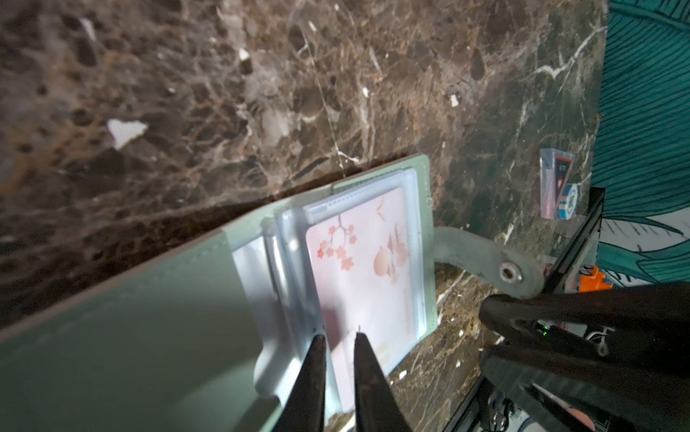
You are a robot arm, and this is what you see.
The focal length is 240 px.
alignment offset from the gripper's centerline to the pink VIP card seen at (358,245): Right by 10 mm, then up by 29 mm.
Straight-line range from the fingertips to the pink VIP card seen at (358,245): 38 mm.
